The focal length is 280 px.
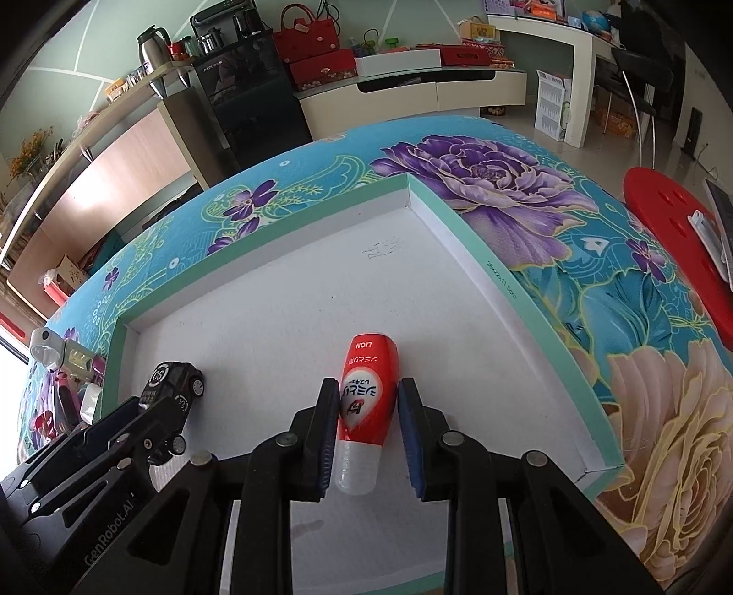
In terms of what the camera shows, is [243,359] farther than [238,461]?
Yes

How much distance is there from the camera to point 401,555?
0.310 ft

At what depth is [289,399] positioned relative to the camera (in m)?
0.15

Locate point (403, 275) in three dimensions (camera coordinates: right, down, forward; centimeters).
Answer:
(2.5, -2.6, 18.0)

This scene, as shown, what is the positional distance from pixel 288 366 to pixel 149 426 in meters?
0.09

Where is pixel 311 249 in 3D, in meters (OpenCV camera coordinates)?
(-0.042, -0.051, 0.210)

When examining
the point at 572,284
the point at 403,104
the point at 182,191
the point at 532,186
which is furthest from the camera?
the point at 182,191

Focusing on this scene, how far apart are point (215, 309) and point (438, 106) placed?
1449mm

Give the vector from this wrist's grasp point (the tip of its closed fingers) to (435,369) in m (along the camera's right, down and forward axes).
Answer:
(0.036, -0.008, 0.014)

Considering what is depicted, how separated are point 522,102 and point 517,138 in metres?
1.57

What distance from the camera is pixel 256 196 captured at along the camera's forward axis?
0.908ft

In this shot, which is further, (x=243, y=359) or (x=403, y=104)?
(x=403, y=104)

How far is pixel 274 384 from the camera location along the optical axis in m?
0.16

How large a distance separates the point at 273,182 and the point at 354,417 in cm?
27.7

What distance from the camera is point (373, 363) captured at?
12.6 cm

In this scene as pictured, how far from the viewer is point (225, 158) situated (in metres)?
1.15

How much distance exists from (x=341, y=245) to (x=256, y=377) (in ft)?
0.37

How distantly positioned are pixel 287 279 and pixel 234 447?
12.2cm

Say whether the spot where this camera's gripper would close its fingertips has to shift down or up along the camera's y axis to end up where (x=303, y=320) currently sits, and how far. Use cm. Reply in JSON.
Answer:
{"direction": "up", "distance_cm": 3.3}

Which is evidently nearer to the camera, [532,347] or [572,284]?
[532,347]

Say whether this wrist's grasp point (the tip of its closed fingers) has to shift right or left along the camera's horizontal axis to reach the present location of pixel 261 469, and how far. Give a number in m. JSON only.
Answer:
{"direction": "left", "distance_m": 0.029}

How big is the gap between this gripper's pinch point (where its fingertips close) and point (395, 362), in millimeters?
19

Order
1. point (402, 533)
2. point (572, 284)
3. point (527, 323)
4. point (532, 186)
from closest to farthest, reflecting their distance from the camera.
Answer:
point (402, 533) → point (527, 323) → point (572, 284) → point (532, 186)

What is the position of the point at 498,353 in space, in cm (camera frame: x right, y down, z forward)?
(7.2, 2.1, 13.9)

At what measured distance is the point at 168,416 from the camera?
12.5 centimetres

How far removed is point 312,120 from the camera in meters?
0.99

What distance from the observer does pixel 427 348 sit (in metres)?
0.15
